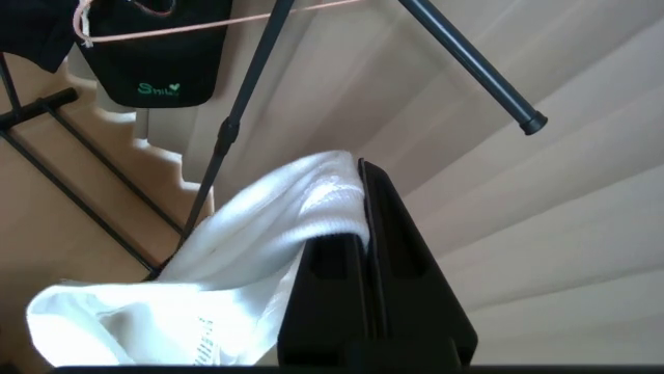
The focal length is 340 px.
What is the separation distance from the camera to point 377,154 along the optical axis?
800 mm

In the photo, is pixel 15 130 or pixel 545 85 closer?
pixel 545 85

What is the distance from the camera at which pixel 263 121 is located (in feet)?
3.12

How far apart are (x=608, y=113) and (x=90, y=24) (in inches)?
34.90

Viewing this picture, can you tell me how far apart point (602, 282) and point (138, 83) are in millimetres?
1073

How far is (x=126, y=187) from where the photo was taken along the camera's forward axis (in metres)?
1.27

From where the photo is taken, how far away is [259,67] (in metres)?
0.48

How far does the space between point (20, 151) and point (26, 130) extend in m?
0.09

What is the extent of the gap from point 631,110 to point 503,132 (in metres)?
0.18

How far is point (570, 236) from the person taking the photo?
0.66 meters

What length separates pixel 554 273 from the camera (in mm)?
729

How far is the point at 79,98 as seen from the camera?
1348 mm

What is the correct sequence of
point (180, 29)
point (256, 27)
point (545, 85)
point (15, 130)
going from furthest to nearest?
point (15, 130) > point (256, 27) > point (180, 29) > point (545, 85)

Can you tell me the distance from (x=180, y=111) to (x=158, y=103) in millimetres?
382

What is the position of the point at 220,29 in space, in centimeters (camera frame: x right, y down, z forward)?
(-22.4, -31.8, 68.5)

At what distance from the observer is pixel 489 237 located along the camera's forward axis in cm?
76.9

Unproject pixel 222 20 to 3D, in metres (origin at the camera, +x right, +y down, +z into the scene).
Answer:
(-0.212, -0.327, 0.663)

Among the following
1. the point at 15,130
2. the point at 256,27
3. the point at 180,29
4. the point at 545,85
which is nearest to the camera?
the point at 545,85

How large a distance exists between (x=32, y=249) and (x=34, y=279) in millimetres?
98

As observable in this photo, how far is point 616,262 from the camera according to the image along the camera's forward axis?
0.64 metres

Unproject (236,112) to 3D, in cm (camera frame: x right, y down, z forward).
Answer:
(-15.4, -12.0, 55.5)

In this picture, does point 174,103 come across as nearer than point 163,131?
Yes

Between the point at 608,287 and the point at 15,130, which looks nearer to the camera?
the point at 608,287
